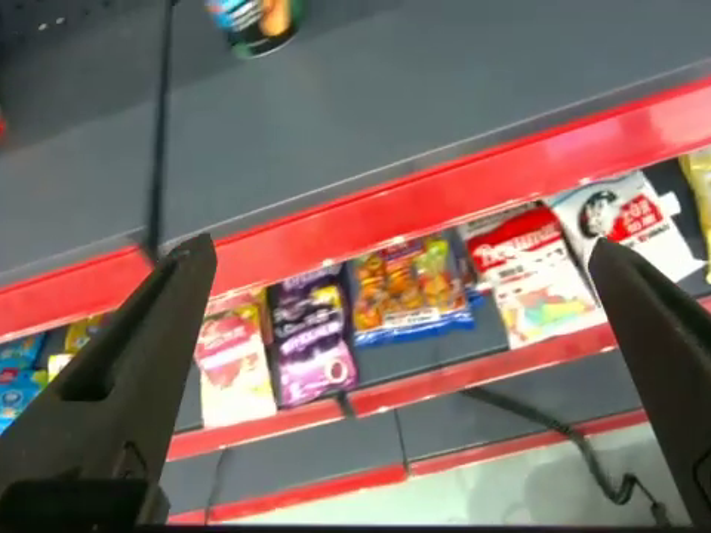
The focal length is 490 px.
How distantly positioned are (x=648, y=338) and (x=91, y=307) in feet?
1.15

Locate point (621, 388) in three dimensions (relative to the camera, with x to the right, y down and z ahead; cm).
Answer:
(51.4, 23.7, 91.5)

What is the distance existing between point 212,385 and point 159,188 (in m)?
0.43

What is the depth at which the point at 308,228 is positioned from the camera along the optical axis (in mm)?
293

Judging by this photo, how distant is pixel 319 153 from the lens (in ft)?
1.00

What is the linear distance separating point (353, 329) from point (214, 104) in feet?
1.28

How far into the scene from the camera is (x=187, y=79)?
39.3 cm

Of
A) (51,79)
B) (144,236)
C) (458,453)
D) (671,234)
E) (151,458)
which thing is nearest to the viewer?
(151,458)

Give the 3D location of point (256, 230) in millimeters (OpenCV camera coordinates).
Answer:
(-60, -22, 297)

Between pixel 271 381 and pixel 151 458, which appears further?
pixel 271 381

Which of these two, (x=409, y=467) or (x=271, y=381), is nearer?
(x=271, y=381)

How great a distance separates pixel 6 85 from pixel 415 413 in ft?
2.77

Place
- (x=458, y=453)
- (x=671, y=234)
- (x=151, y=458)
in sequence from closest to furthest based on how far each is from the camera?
(x=151, y=458)
(x=671, y=234)
(x=458, y=453)

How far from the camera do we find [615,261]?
11.4cm

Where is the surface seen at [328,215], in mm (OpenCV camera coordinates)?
(-16, -30, 289)

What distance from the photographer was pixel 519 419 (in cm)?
93.9

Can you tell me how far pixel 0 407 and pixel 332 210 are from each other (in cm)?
76.4

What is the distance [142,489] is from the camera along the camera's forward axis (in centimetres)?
6.4

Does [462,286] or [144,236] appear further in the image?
[462,286]

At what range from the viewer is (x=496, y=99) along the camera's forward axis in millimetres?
283

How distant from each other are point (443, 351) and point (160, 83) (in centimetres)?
44.9

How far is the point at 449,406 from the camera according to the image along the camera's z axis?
98.4 cm

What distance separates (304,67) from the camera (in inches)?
13.99
